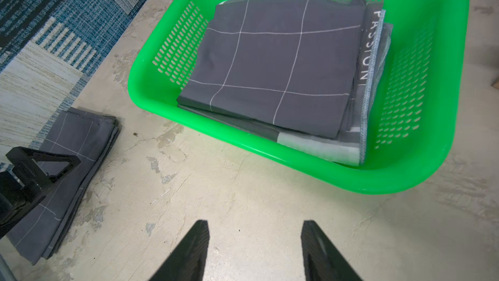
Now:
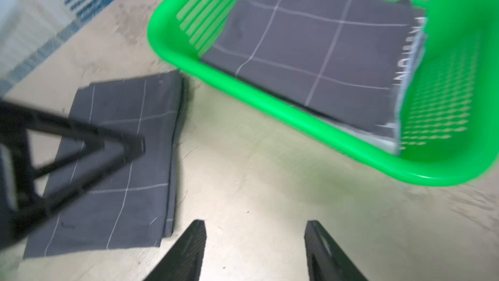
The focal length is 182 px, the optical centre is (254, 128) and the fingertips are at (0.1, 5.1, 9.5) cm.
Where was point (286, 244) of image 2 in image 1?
[276, 257]
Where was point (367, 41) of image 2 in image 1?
[326, 48]
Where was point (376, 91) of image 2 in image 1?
[337, 98]
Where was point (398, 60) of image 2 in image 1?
[363, 58]
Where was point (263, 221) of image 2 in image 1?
[253, 237]
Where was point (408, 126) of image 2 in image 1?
[381, 123]
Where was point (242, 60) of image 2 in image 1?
[215, 90]
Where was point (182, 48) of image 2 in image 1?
[161, 89]
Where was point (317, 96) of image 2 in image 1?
[283, 113]
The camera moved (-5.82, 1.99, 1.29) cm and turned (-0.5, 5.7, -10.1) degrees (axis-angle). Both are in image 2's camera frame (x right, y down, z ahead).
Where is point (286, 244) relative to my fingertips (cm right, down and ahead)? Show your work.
In image 1: (276, 257)
Lens distortion: small
With the camera's turn undone = (276, 257) rotated by (0.5, -5.7, 10.1) degrees = (235, 255)
Disparity in x = 235 − 286 = -51 px
Pixels from centre = 235 − 254 = -19 px
Depth = (focal length × move right − pixels from centre × move ahead) / disparity = (182 × (-5.82) − (-19) × 1.29) / (-51) = (-1059.24 − (-24.51)) / (-51) = -1034.73 / (-51) = 20.3 cm
Right of the camera ≈ 3.5 cm
Down from the camera ≈ 12.0 cm
Offset = (right, down, depth) − fingertips = (3.5, 12.0, 20.3) − (0.1, 5.1, 9.5) = (3.4, 6.9, 10.8) cm
Between the fingers? no
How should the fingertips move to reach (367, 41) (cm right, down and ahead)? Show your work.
In image 1: (326, 48)
Lens distortion: small
With the camera's turn undone = (326, 48) rotated by (0.5, -5.7, 10.1) degrees = (319, 61)
Disparity in x = 319 − 367 = -48 px
Pixels from centre = 319 − 254 = 65 px
Depth = (focal length × move right − pixels from centre × move ahead) / disparity = (182 × (-5.82) − 65 × 1.29) / (-48) = (-1059.24 − 83.85) / (-48) = -1143.09 / (-48) = 23.8 cm
Right of the camera ≈ 14.8 cm
Down from the camera ≈ -10.6 cm
Offset = (right, down, depth) − fingertips = (14.8, -10.6, 23.8) − (0.1, 5.1, 9.5) = (14.7, -15.7, 14.3) cm
Between the fingers? no
